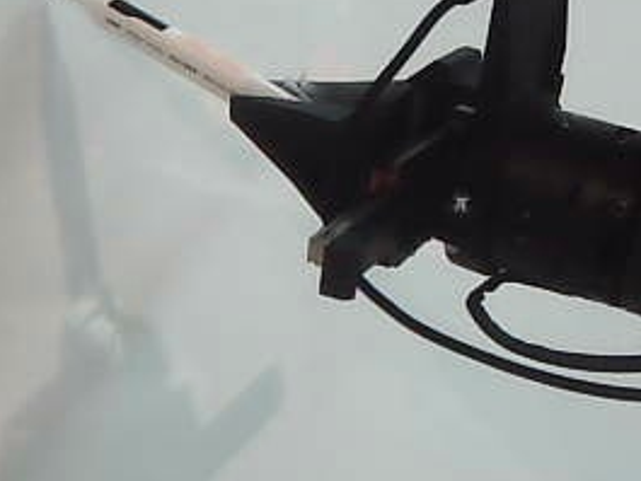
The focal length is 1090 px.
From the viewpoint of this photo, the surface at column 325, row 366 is 602 mm away.
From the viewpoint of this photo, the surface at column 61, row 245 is 493 mm away.
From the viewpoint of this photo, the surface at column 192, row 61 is 427 mm away.
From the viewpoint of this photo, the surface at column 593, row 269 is 347 mm away.
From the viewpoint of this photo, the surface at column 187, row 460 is 561 mm away.
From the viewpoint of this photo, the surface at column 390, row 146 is 368 mm away.
